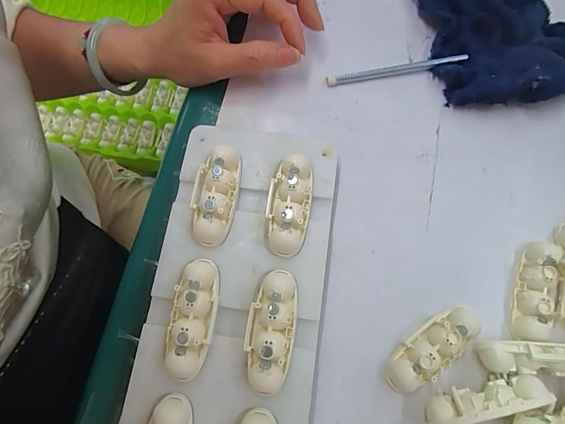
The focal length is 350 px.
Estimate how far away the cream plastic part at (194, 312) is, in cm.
19.6
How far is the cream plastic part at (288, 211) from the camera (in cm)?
21.1
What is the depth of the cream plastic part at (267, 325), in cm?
19.2
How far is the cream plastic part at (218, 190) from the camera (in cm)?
21.4
